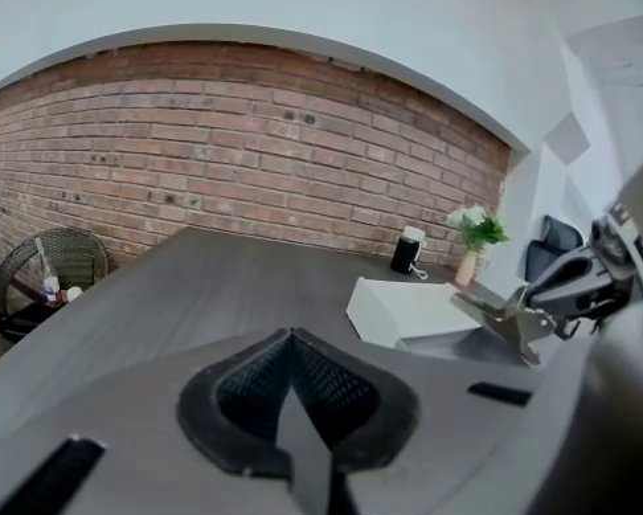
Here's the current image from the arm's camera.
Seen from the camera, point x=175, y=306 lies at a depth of 276 mm.
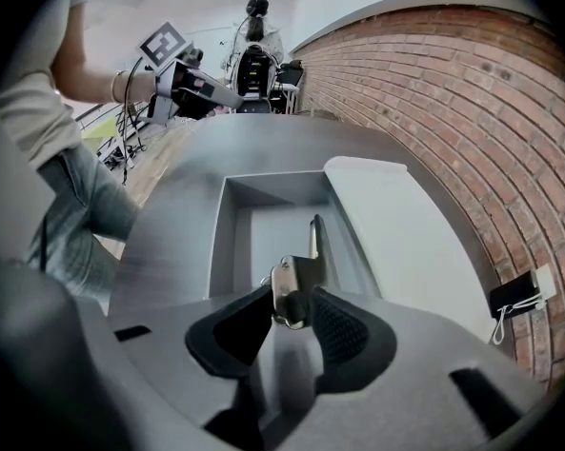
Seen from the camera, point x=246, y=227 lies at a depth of 185 mm.
